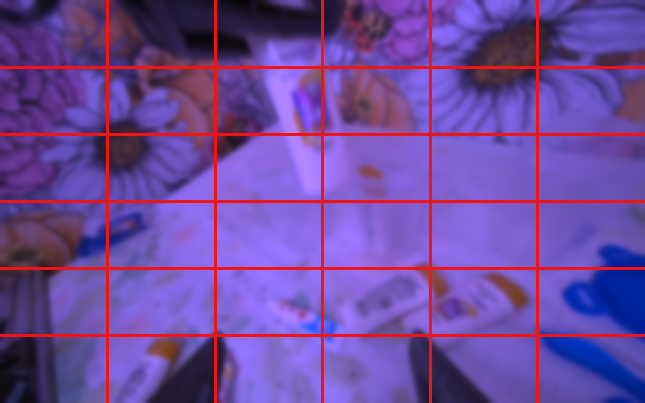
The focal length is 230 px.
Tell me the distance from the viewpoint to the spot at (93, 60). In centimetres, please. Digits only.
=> 47.1
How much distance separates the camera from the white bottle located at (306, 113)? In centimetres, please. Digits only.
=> 13.3
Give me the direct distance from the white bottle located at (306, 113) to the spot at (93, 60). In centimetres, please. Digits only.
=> 62.0
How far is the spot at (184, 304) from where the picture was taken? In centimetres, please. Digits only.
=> 32.8
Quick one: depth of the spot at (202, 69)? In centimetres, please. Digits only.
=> 63.0
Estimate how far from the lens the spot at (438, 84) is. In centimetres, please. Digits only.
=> 48.0
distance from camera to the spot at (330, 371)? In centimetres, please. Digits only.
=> 23.2
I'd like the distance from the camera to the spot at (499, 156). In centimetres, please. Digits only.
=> 40.8
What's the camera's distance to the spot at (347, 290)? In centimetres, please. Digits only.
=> 29.3
